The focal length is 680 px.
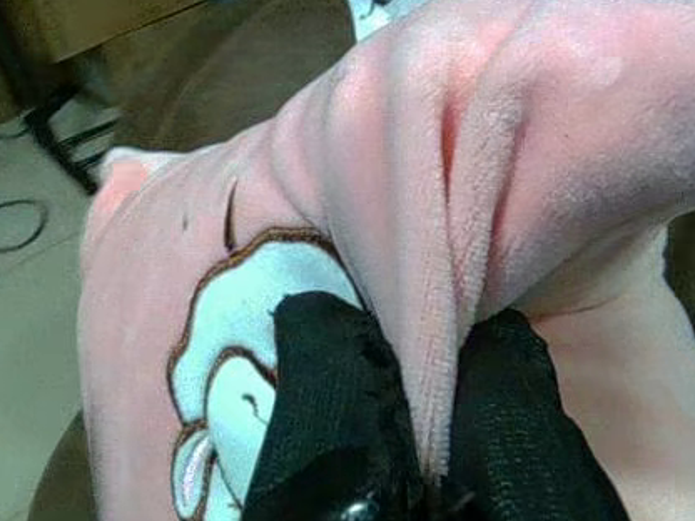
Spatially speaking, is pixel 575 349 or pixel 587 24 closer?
pixel 587 24

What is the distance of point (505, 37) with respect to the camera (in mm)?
76

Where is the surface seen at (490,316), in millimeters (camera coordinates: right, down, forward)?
(17, 7, 82)

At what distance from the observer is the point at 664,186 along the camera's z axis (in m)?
0.068

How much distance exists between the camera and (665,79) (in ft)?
0.219

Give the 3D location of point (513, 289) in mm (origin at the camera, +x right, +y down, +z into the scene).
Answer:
(19, 3, 79)

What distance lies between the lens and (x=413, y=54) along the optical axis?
81 millimetres

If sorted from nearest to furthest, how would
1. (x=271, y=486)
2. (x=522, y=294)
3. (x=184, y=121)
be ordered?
(x=271, y=486) → (x=522, y=294) → (x=184, y=121)

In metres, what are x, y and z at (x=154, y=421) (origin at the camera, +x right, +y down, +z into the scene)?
(-0.046, 0.038, 0.161)

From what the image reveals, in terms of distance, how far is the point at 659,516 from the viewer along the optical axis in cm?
10.2

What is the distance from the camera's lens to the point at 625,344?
10.8 cm

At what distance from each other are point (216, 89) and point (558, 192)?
1.711 feet

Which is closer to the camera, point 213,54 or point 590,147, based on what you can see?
point 590,147

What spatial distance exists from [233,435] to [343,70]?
7.3cm

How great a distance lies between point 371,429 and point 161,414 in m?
0.107

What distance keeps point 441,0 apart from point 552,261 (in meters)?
0.037

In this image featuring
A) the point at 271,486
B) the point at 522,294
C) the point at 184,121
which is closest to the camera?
the point at 271,486

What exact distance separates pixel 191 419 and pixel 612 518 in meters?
0.103

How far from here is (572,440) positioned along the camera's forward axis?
2.53 inches

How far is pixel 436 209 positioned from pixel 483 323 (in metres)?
0.016

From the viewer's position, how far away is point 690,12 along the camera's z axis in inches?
2.75

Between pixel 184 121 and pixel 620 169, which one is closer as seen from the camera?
pixel 620 169

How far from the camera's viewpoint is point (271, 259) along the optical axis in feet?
0.406
